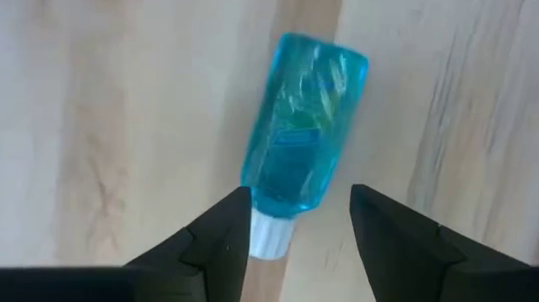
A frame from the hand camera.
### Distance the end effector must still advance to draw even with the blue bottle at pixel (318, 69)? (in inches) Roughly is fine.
1 in.

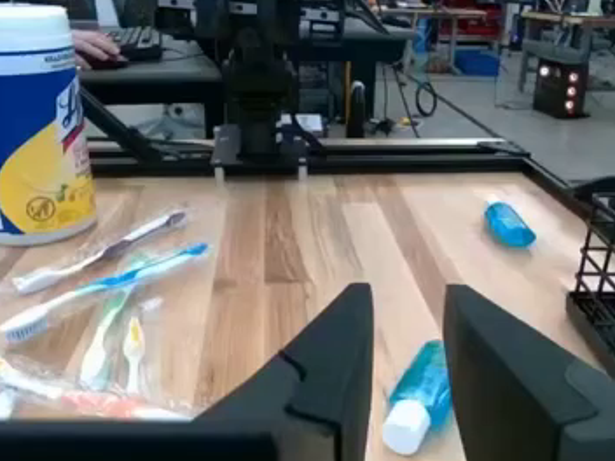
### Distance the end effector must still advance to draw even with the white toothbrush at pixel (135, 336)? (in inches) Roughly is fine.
10 in.

